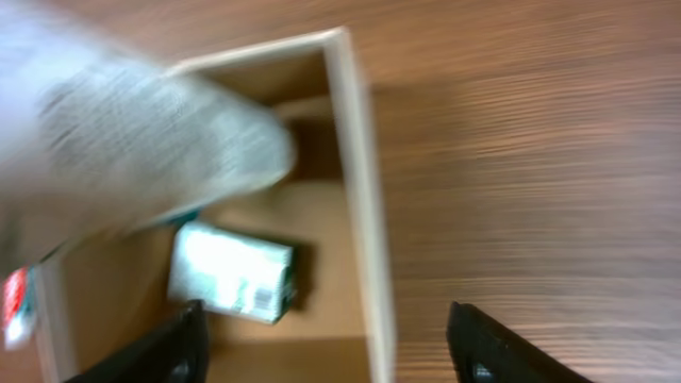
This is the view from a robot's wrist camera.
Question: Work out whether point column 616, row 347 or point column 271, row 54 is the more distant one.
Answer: point column 616, row 347

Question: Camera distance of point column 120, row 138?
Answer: 10.0 centimetres

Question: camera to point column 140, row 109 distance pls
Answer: 10.7 centimetres

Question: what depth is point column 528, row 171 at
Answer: 22.9 centimetres

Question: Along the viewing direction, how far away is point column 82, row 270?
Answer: 20.9 centimetres

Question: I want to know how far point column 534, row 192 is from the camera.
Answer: 22.9 centimetres

